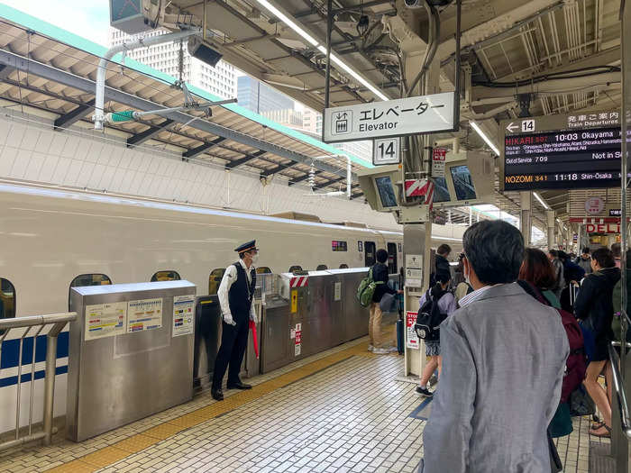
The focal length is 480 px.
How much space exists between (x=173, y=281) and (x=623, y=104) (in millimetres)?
4389

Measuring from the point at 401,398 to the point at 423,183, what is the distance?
2.64 m

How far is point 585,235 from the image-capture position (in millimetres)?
22547

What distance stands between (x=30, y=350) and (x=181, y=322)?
1.39 m

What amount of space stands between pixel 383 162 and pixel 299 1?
2.30 meters

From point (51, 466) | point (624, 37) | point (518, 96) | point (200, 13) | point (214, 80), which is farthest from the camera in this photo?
point (214, 80)

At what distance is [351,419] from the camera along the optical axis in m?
4.91

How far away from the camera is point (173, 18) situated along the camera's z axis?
6328 millimetres

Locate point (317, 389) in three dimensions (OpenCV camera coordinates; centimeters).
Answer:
(3, 187, 586)

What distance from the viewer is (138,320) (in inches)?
182

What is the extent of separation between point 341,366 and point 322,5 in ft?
16.1

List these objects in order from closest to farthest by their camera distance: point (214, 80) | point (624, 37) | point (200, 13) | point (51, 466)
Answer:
point (624, 37) → point (51, 466) → point (200, 13) → point (214, 80)

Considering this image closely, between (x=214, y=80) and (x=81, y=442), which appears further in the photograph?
(x=214, y=80)

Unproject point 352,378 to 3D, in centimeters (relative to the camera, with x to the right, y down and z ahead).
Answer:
(50, 190, 638)

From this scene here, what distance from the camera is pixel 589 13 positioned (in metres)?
6.62

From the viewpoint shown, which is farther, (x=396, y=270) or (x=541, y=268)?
(x=396, y=270)

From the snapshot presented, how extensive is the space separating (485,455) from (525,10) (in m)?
5.49

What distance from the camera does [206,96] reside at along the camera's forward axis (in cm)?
1193

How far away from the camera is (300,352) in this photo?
23.5ft

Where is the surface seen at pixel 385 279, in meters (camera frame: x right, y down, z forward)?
(1.15, 0.71, 7.87)

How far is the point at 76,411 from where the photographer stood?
411cm

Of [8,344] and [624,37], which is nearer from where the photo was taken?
[624,37]

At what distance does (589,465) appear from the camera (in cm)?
389
